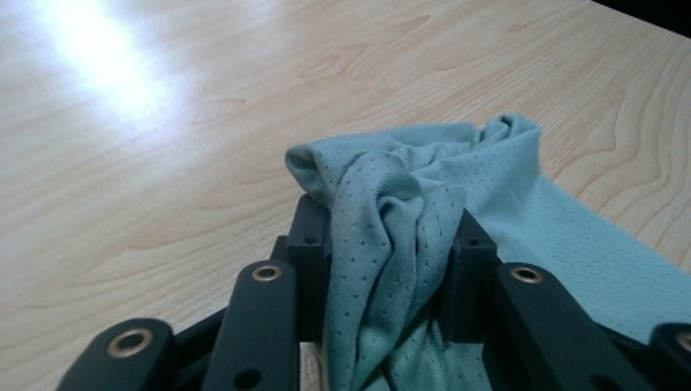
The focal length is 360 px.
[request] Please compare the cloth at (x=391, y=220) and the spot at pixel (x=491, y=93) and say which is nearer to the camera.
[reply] The cloth at (x=391, y=220).
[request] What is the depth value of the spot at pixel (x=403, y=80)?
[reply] Around 222mm.
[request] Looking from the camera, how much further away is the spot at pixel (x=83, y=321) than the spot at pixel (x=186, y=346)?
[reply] Around 57mm.
